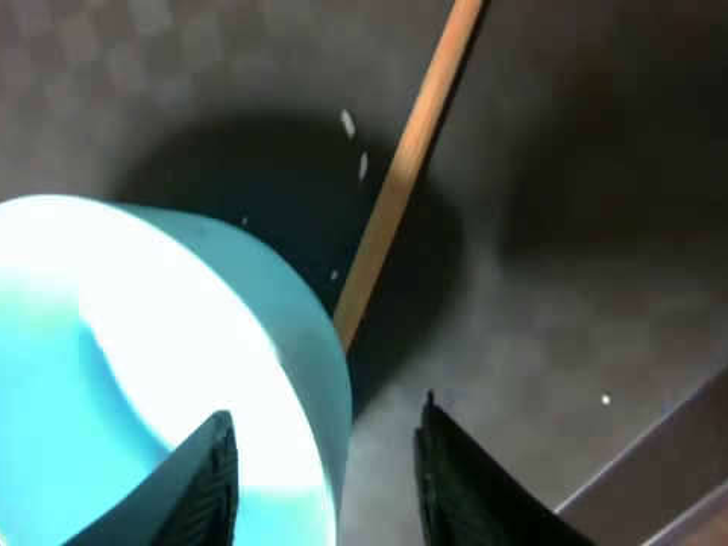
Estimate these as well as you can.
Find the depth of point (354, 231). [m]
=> 0.132
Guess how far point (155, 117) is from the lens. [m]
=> 0.133
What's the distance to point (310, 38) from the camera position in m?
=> 0.120
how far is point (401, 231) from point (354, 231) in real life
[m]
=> 0.012
